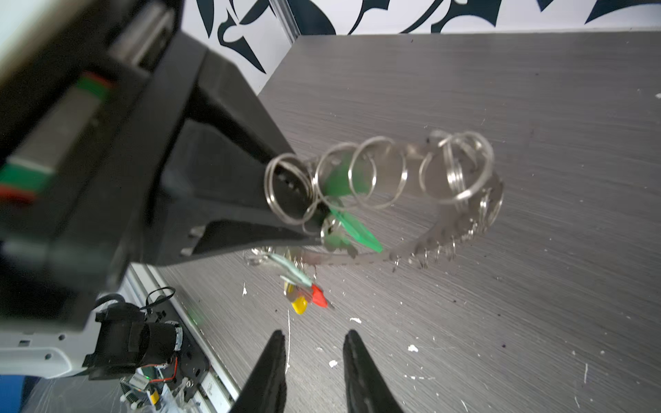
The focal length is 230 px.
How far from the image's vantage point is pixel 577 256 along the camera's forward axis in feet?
0.84

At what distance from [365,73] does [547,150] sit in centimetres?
35.7

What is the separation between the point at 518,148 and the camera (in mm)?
326

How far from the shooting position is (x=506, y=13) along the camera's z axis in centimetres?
41.8

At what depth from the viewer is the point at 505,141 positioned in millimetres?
336

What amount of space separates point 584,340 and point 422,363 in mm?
157

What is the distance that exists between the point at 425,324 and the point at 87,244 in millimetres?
329

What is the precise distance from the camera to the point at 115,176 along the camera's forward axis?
0.05 m

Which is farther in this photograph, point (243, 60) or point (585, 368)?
point (243, 60)

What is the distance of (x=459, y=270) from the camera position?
11.66 inches

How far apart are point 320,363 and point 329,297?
0.270ft

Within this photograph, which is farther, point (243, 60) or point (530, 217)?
point (243, 60)

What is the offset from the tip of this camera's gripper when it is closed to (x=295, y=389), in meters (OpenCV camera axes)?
(-0.027, 0.181, 0.223)

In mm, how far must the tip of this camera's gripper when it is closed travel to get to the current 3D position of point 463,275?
274

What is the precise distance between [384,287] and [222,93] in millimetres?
313

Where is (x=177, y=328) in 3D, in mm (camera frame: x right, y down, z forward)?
(-249, 200, 415)

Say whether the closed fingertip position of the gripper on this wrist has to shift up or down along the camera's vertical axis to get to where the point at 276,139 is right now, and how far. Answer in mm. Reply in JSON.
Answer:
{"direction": "up", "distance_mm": 75}

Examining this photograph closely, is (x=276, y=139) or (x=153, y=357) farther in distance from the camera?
(x=153, y=357)

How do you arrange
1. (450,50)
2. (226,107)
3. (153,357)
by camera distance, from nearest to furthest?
(226,107)
(153,357)
(450,50)

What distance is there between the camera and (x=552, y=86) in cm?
34.2

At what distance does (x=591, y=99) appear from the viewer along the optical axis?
31.5 centimetres

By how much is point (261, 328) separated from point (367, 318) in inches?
6.77

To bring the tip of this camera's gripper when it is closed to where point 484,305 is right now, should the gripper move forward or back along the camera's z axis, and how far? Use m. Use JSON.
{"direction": "forward", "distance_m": 0.178}

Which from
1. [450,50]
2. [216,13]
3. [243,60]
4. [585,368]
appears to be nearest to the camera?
[585,368]

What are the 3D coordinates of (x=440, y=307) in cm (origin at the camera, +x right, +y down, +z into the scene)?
(15.5, 11.5, 28.8)

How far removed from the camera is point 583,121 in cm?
30.8

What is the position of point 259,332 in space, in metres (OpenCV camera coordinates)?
(-0.091, 0.185, 0.371)
